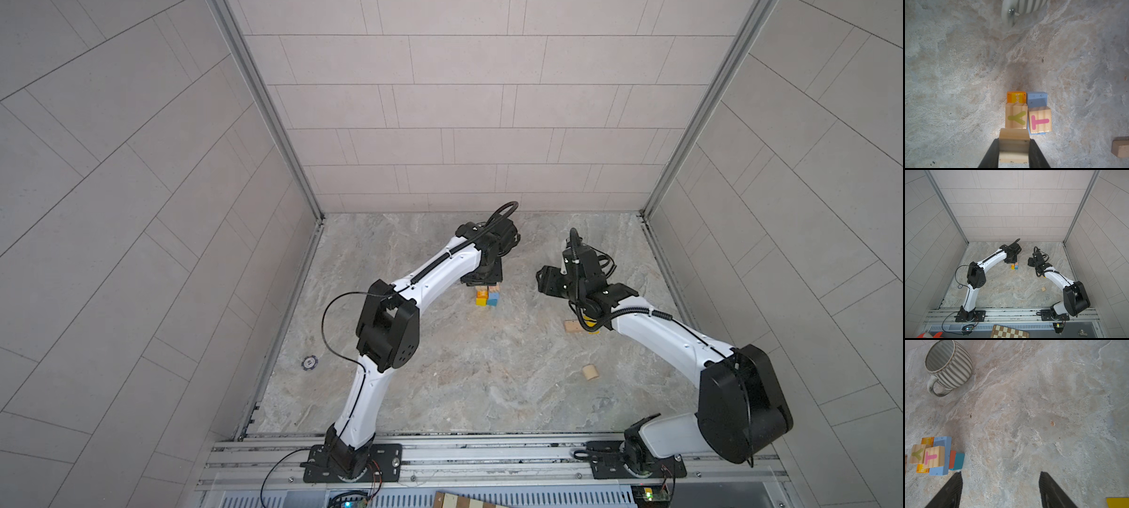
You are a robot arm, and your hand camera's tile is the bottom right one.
Question: to point at the grey ribbed mug @ column 949, row 366 how must the gripper move in left right and up down
(Unit: centimetres) Just the number. Positive means right and down.
Answer: (-10.2, -4.9)

Question: Where does the teal block @ column 959, row 461 sit laterally compared with the fingertips? (Unit: centimetres) Just the number. Positive means right.
Answer: -8.0

Question: distance from camera to the teal block @ column 959, row 461? (Unit: centimetres) Just the number.
Answer: 24.7

